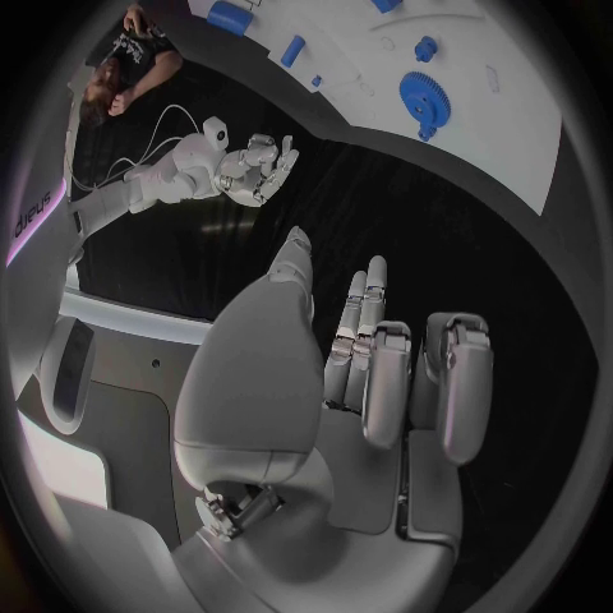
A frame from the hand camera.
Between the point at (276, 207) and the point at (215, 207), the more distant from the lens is the point at (276, 207).
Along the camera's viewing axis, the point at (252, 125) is 75.9cm out.
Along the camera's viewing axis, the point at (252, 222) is 129.5cm out.
